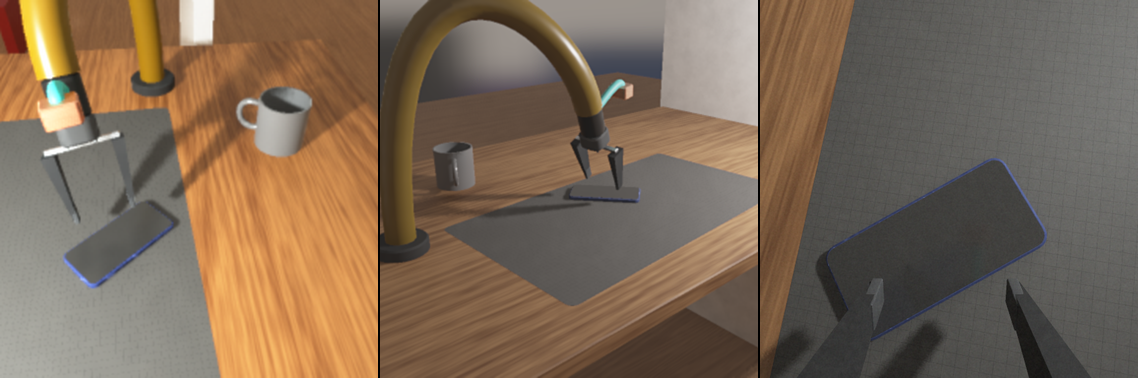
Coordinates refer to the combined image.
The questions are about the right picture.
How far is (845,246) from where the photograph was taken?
19.7cm

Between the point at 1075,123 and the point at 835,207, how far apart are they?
0.183m

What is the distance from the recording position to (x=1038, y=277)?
0.625 ft

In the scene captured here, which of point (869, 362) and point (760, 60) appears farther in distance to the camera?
point (760, 60)

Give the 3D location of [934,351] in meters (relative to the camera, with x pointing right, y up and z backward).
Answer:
(-0.010, -0.107, -0.189)

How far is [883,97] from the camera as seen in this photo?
0.220m

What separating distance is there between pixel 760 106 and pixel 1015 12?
0.213 m

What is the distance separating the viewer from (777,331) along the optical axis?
200 mm

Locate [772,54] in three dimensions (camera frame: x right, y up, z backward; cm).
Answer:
(-14.4, 11.0, -23.5)

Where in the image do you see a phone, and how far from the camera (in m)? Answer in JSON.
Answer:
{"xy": [938, 244], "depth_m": 0.191}

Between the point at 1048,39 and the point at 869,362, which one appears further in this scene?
the point at 1048,39

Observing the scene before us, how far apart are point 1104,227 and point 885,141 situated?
0.540ft

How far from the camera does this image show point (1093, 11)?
216mm

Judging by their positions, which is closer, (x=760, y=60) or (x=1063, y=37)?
(x=1063, y=37)

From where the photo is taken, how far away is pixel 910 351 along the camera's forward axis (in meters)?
0.190

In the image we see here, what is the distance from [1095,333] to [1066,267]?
0.043m

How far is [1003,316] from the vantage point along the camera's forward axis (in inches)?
7.43

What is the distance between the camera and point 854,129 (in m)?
0.218
